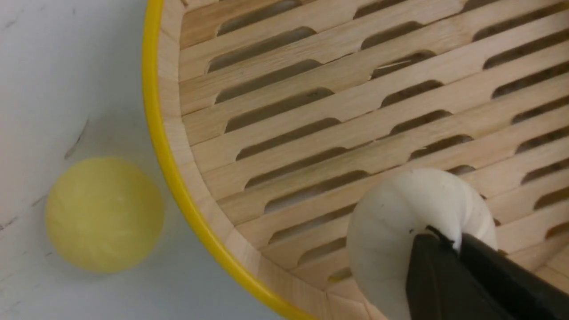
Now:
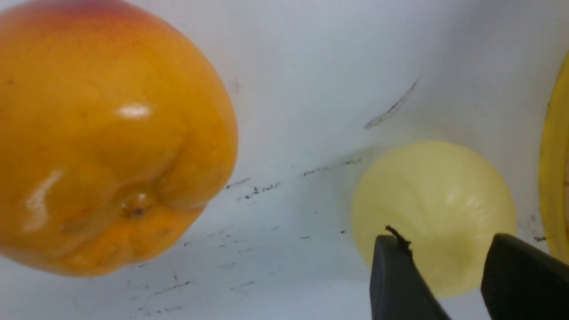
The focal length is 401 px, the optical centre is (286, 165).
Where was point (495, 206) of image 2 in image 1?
[124, 194]
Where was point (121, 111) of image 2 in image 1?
out of view
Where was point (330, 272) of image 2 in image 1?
[75, 279]
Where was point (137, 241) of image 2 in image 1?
out of view
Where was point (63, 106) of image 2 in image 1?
out of view
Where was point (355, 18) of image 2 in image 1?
[28, 87]
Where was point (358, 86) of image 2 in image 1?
[46, 133]
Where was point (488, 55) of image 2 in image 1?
[127, 89]
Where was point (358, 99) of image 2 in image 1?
[50, 142]
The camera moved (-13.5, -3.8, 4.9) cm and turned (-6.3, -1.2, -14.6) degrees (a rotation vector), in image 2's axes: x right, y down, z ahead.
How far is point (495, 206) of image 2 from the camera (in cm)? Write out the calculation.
In image 1: (124, 194)
Lens distortion: small
With the camera's turn undone = (124, 194) rotated by (6.3, 1.2, 14.6) degrees = (137, 110)
Disparity in x = 137 - 495 = -358 px
Pixels from centre = 137 - 286 = -149 px
Depth = (focal length · move right - pixels from centre · move ahead) / disparity = (401 · (-13.5) - (-149) · 4.9) / (-358) = (-5413.5 - (-730.1)) / (-358) = -4683.4 / (-358) = 13.1 cm
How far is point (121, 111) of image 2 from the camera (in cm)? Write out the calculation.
In image 1: out of view, so can't triangulate
Depth ≈ 9.5 cm
